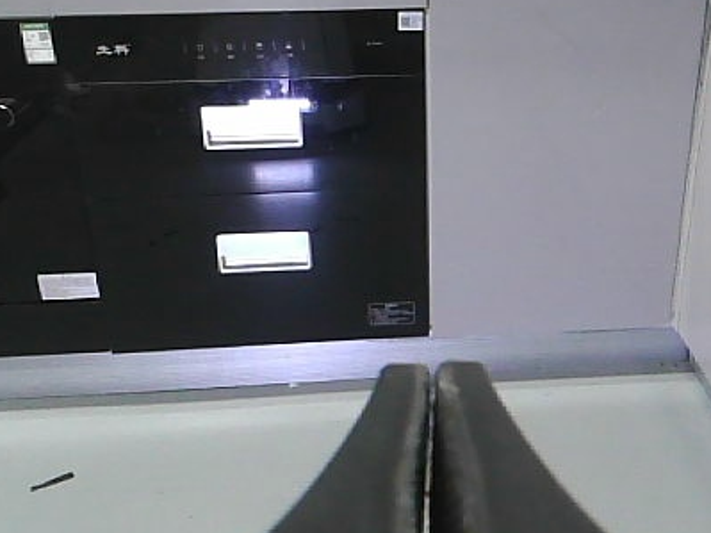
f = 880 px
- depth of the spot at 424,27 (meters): 1.4
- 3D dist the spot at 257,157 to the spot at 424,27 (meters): 0.4
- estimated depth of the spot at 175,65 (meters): 1.4
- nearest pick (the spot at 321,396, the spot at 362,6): spot at 362,6
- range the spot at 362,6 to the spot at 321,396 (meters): 0.7
